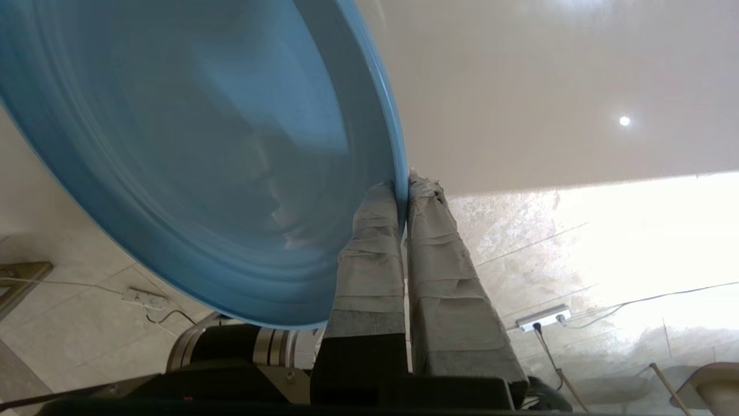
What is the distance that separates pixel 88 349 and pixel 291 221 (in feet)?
7.473

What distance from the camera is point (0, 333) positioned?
1.780m

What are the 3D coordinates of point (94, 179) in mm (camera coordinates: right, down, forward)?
(-146, -16, 193)

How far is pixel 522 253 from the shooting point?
4.604ft

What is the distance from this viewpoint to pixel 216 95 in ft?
0.576

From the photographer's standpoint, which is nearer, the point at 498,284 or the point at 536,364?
the point at 498,284

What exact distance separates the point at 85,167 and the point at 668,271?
6.030 feet

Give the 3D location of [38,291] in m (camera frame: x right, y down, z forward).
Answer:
(-1.480, 0.359, 1.629)

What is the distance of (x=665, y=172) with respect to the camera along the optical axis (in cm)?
19.9

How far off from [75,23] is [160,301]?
1761 mm

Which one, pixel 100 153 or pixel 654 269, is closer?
pixel 100 153

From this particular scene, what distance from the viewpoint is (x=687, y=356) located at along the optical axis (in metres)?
1.754

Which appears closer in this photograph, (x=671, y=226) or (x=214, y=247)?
(x=214, y=247)

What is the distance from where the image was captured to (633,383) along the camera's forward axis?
74.36 inches

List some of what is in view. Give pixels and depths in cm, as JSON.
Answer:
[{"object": "counter", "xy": [519, 87], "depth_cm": 17.3}, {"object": "plate", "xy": [202, 144], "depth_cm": 19.3}]

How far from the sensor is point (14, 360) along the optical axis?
188.8cm

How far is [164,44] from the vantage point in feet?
0.539

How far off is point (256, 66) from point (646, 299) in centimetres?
187.4
